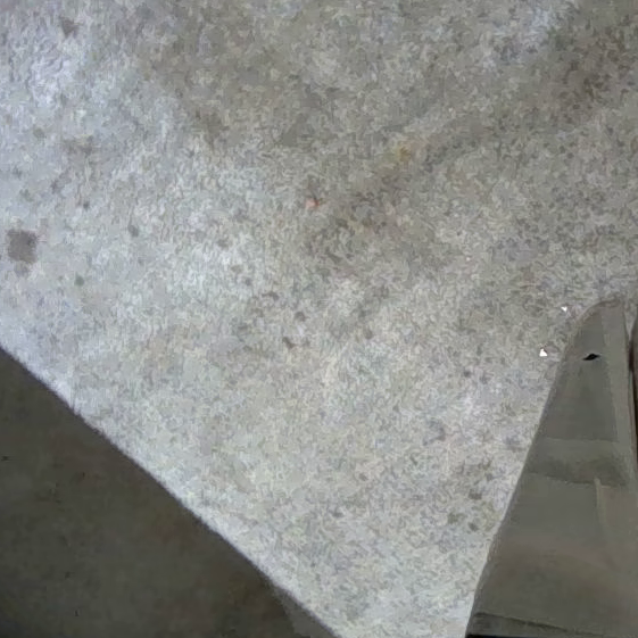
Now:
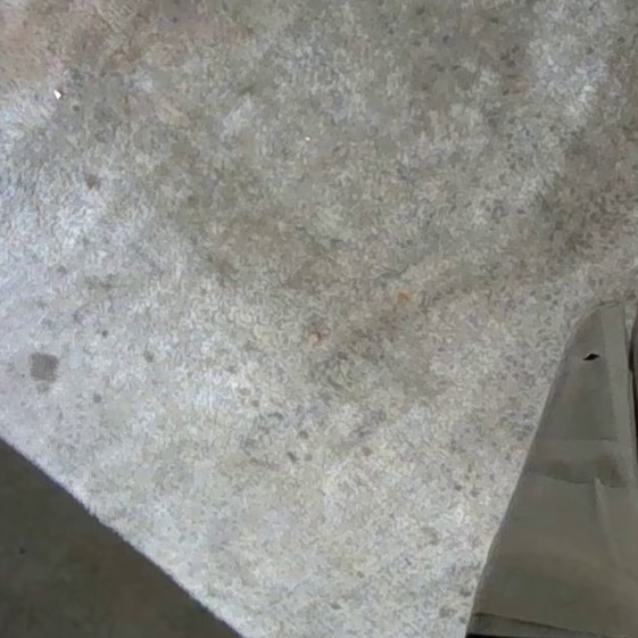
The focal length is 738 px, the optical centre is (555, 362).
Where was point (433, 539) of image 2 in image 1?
[441, 434]
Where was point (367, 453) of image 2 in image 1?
[369, 335]
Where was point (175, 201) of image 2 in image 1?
[159, 49]
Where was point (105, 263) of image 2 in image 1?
[84, 123]
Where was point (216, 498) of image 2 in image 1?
[208, 393]
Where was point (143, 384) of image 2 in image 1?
[129, 263]
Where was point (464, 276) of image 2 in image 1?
[472, 128]
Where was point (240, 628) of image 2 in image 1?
[236, 541]
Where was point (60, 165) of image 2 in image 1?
[33, 8]
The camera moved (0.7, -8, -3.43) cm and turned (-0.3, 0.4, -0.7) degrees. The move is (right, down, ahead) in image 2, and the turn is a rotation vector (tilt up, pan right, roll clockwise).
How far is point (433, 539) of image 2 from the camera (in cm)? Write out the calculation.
Match in image 1: (441, 434)
Lens distortion: small
With the camera's turn undone = (441, 434) rotated by (0.3, -0.4, 0.7) degrees = (435, 429)
Shift in y = 429 - 539 = -110 px
Pixels from centre = 429 - 362 = 67 px
Depth = (focal length * move down - pixels from centre * move ahead) / shift = (738 * (-8) - 67 * (-3.43)) / (-110) = (-5904 - (-229.81)) / (-110) = -5674.19 / (-110) = 51.6 cm
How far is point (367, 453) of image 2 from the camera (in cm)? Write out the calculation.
Match in image 1: (369, 335)
Lens distortion: small
With the camera's turn undone = (369, 335) rotated by (0.3, -0.4, 0.7) degrees = (364, 329)
Shift in y = 329 - 453 = -124 px
Pixels from centre = 329 - 362 = -33 px
Depth = (focal length * move down - pixels from centre * move ahead) / shift = (738 * (-8) - (-33) * (-3.43)) / (-124) = (-5904 - 113.19) / (-124) = -6017.19 / (-124) = 48.5 cm
